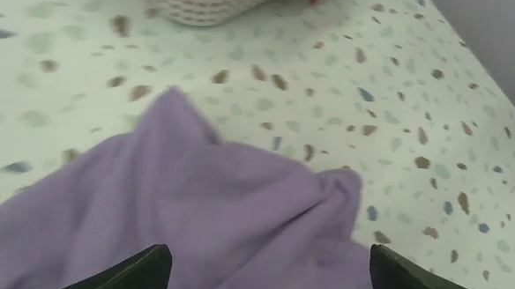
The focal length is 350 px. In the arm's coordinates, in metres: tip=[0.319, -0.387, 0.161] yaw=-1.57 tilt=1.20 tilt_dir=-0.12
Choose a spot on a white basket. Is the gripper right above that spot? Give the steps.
White basket: pixel (189, 3)
Where the gripper would land: (228, 279)
Gap right in the picture ≈ -0.050 m
Gap up in the picture ≈ 0.230 m
Picture right, in the arm's axes = (cos(yaw), sin(yaw)) = (cos(-1.57), sin(-1.57)) = (0.001, -1.000)
Picture up, in the arm's axes = (-sin(yaw), cos(yaw)) = (1.000, 0.001)
Move = gap right * picture right + gap up * picture up = -0.050 * (0.001, -1.000) + 0.230 * (1.000, 0.001) = (0.230, 0.050) m
Goal = tip + move = (0.319, -0.387) + (0.230, 0.050) = (0.549, -0.337) m
Length of the move = sqrt(0.230^2 + 0.050^2) = 0.235 m
Lined up (within 0.02 m)? 0.235 >= 0.02, so no
